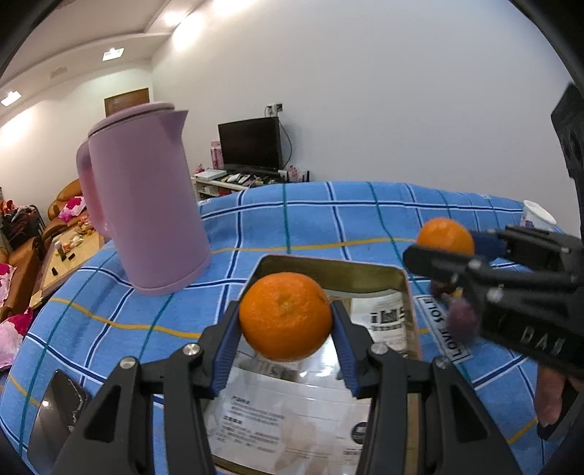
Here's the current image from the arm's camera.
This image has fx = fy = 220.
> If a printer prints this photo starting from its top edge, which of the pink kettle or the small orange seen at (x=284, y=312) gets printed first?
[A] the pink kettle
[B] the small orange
A
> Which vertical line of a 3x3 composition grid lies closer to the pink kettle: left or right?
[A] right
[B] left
B
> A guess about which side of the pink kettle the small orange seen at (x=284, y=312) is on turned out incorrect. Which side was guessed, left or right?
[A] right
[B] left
B
